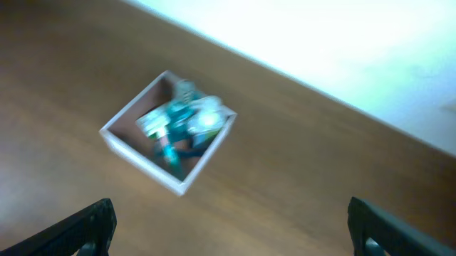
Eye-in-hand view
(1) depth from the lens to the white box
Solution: About 51.5 cm
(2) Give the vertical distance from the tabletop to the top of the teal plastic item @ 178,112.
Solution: About 13.8 cm
